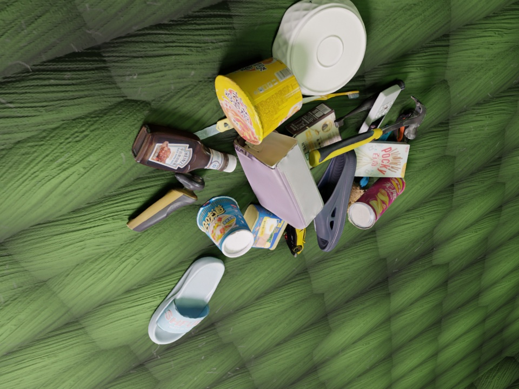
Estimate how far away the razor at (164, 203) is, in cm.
96.0
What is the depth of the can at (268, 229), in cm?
113.1
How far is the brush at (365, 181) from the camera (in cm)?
124.0
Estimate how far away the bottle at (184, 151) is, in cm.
92.9
